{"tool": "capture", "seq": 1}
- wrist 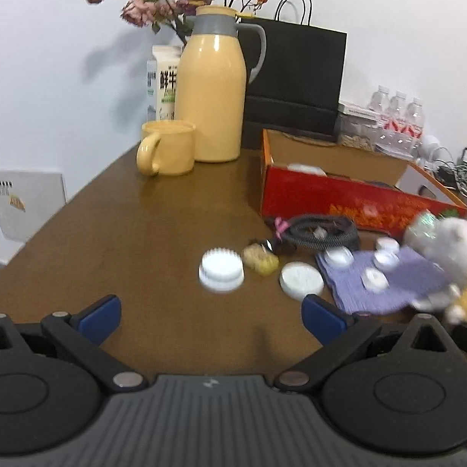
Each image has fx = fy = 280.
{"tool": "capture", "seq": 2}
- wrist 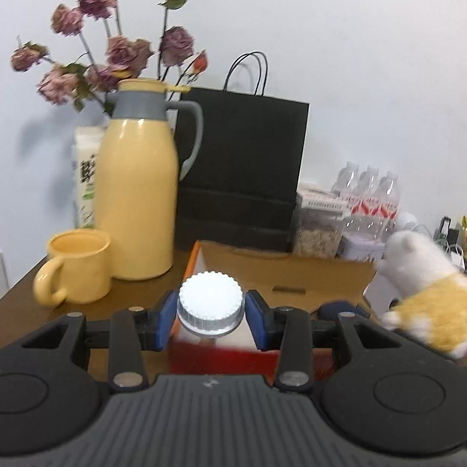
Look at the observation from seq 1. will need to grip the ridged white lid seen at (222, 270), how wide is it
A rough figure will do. 0.04 metres
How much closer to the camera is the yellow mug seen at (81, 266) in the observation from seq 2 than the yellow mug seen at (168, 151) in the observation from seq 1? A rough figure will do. 0.10 metres
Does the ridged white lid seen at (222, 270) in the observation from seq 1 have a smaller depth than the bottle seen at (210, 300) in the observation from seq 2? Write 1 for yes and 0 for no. 0
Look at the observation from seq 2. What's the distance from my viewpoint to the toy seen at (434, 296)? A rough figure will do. 0.14 metres
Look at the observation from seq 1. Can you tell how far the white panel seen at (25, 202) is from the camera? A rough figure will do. 0.94 metres
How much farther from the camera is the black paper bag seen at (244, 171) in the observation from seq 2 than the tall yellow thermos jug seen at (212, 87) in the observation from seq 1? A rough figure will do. 0.07 metres
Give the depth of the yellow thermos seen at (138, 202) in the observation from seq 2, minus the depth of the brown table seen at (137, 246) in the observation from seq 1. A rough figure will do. 0.11 metres
